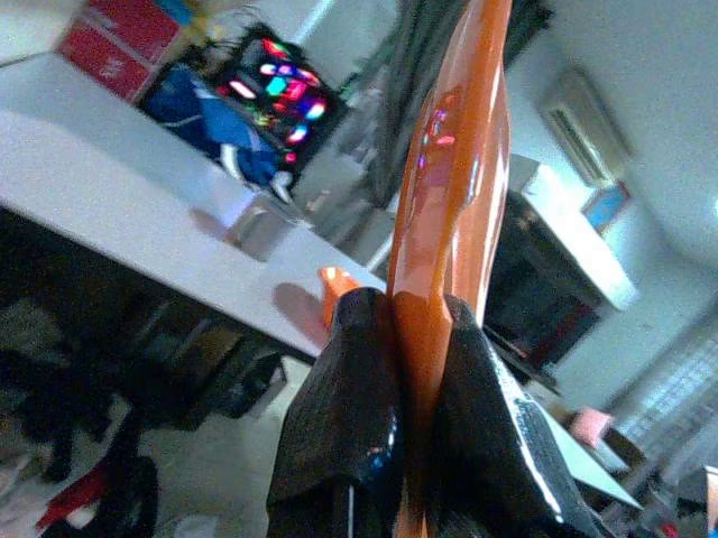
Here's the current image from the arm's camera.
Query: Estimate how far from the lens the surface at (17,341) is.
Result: 87 centimeters.
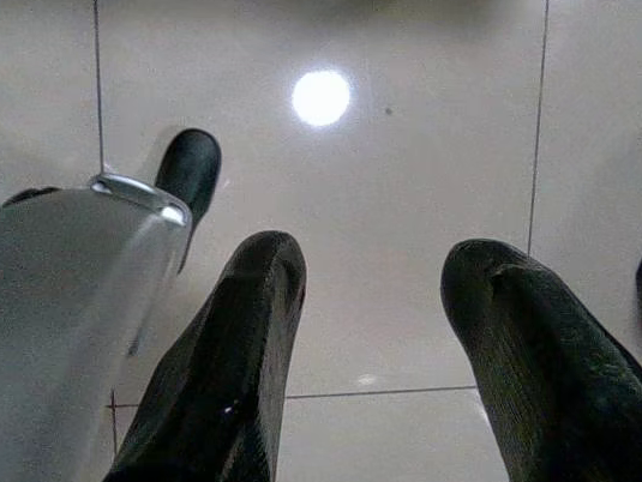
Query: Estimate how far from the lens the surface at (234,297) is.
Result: 7 centimeters.
